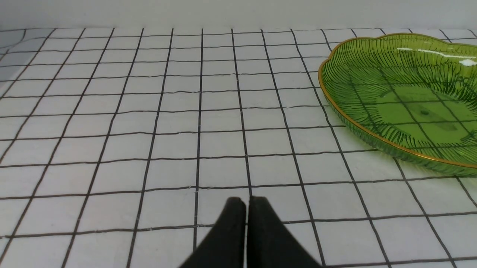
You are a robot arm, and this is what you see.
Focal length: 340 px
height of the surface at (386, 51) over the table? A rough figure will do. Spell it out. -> Two centimetres.
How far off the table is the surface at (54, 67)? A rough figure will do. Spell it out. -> Zero centimetres.
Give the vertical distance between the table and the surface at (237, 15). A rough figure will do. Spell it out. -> Two centimetres.
